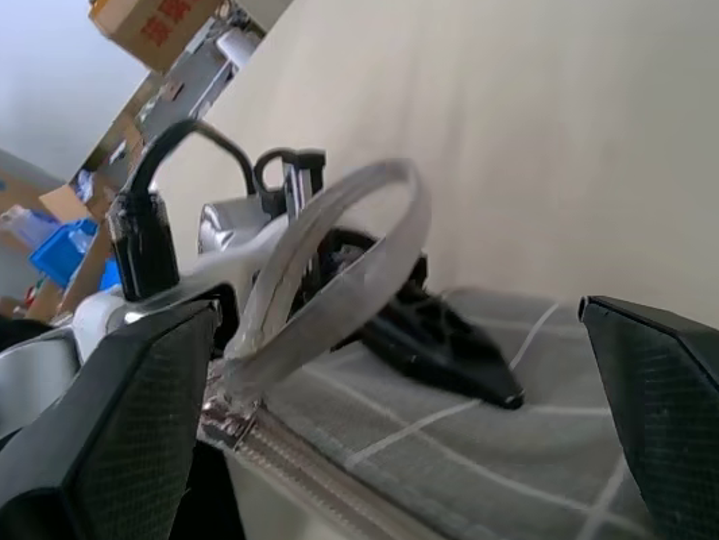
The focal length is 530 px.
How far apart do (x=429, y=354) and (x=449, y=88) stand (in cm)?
26.6

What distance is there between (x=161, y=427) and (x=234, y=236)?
0.16 meters

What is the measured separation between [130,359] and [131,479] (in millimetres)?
15

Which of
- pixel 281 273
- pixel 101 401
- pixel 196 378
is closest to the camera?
pixel 101 401

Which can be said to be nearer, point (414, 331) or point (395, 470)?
point (395, 470)

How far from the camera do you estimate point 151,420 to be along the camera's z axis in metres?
0.07

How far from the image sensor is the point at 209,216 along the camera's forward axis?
239mm

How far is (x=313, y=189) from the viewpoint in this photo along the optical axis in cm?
19.7

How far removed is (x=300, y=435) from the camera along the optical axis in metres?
0.11

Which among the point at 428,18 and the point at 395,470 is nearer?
the point at 395,470

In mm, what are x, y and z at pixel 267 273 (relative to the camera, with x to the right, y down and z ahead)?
(-24, 1, 138)

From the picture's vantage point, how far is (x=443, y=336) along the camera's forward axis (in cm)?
15.0

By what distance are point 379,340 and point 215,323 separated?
0.06 m

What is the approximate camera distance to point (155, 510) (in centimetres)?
7.2

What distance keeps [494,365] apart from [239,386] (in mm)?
67

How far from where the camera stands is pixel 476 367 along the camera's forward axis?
0.450ft

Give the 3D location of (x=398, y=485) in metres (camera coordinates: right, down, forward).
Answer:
(0.007, 0.040, 0.098)

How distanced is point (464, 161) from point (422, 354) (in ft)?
0.66

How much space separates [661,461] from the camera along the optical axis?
0.241 feet

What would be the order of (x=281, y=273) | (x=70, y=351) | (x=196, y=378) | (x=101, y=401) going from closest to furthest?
(x=101, y=401) → (x=196, y=378) → (x=281, y=273) → (x=70, y=351)

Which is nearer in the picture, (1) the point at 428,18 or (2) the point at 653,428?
(2) the point at 653,428

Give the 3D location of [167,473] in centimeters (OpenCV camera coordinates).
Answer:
(-2.7, 2.9, 7.5)

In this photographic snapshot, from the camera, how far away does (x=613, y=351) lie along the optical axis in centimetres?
9.1
